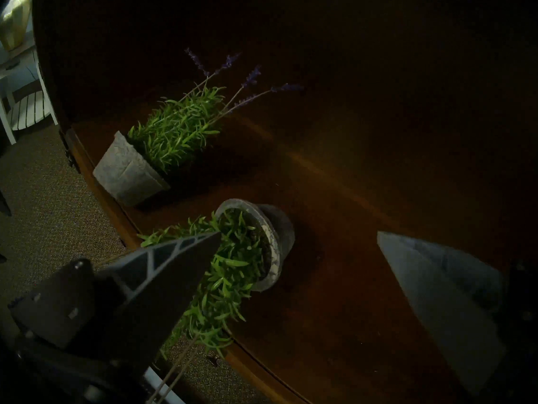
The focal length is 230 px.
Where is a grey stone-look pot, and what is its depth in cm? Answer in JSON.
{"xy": [123, 172], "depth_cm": 24.6}
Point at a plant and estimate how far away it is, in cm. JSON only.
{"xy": [237, 265], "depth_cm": 18.5}
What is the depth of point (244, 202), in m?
0.233
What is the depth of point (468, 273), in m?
0.068
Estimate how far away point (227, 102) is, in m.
0.503
